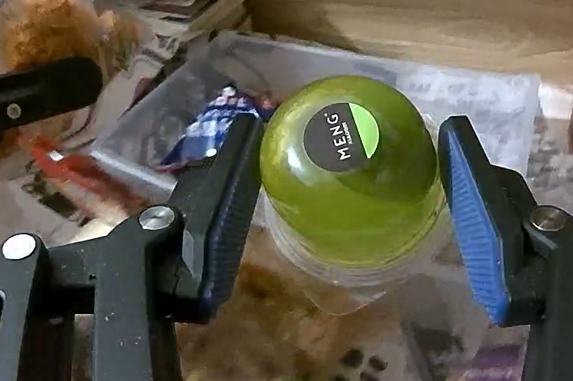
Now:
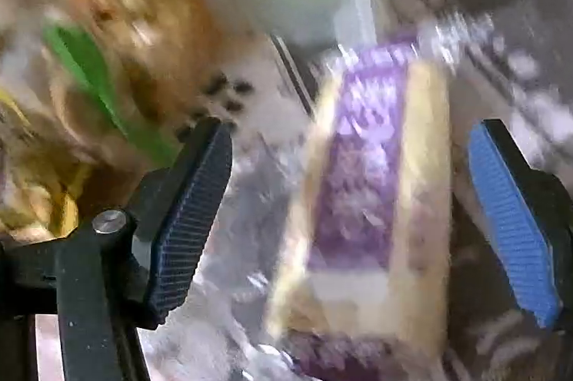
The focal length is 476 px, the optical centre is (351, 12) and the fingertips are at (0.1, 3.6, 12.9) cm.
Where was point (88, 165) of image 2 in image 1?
out of view
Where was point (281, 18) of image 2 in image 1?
[408, 296]
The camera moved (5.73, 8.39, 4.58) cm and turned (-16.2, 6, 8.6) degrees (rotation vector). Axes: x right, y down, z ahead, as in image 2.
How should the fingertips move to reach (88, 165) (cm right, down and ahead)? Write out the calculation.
Match in image 1: out of view, so can't triangulate
Estimated depth: about 14.4 cm
Right of the camera: about -9.3 cm
Down from the camera: about 5.4 cm
From the fingertips = (right, down, depth) - fingertips = (-9.3, 5.4, 14.4) - (0.1, 3.6, 12.9) = (-9.4, 1.8, 1.5) cm
Between the fingers? no
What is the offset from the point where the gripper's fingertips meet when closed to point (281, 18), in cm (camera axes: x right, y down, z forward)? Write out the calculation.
Match in image 1: (408, 296)
Lens distortion: too large to triangulate
Estimated depth: about 20.1 cm
Right of the camera = (x - centre x) * depth / focal length = (281 - 351) * 20.1 / 476 = -3.0 cm
Down from the camera = (y - centre y) * depth / focal length = (18 - 12) * 20.1 / 476 = 0.3 cm
From the fingertips = (right, down, depth) - fingertips = (-3.0, 0.3, 20.1) - (0.1, 3.6, 12.9) = (-3.1, -3.3, 7.2) cm
Between the fingers? no
